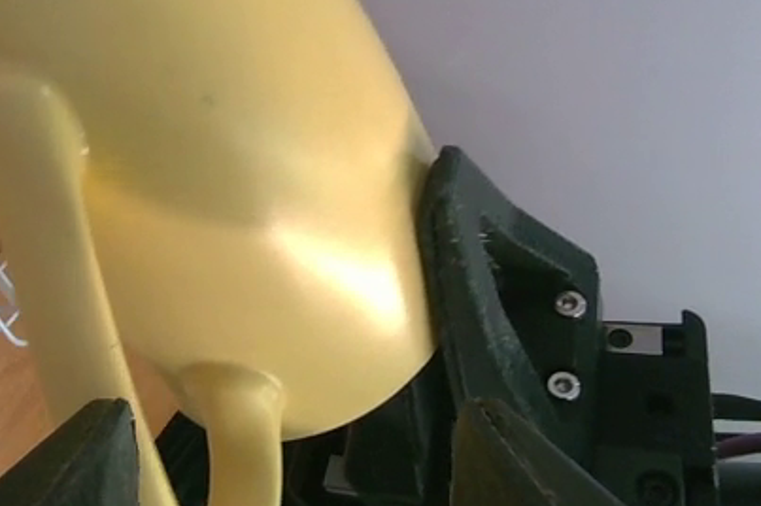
For a grab at the centre of this view, which way should the robot correct to get the mug, right or left? Return JSON. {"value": "left"}
Does moving the mug to the image centre require decreasing its x-coordinate? Return JSON. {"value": "no"}
